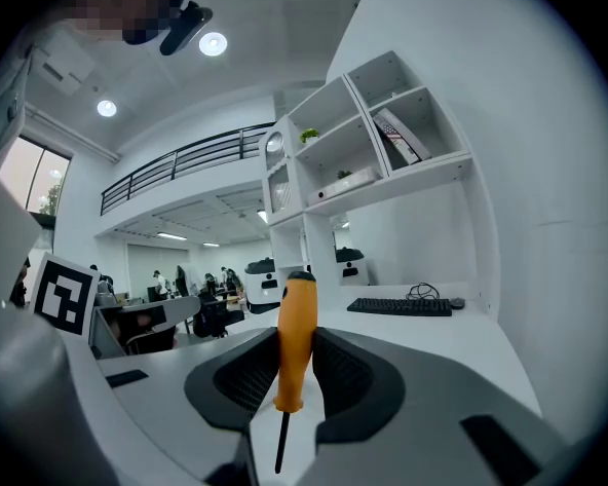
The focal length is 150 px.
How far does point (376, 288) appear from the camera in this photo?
749mm

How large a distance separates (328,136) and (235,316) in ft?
6.21

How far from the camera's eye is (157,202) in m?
2.22

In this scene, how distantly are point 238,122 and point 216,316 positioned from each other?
3825 millimetres

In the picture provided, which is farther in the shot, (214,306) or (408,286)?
(214,306)

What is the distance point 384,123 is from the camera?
0.47 metres

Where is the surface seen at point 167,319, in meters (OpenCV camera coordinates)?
(-0.155, 0.085, 0.128)

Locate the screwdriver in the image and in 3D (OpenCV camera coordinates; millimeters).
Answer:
(297,335), at (-4, 62, 94)

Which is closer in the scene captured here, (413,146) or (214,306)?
(413,146)

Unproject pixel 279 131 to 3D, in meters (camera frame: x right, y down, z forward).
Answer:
(-0.144, -0.698, 0.848)

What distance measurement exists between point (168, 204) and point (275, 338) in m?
3.45

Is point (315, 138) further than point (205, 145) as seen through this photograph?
No

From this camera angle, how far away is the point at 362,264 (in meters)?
1.51

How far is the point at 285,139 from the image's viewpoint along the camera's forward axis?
81.5cm

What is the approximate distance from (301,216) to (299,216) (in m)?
0.01

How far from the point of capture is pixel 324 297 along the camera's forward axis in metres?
0.74

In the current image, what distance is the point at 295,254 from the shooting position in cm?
101.9

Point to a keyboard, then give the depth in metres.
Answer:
(400, 306), 0.547 metres

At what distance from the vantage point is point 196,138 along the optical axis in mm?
2697
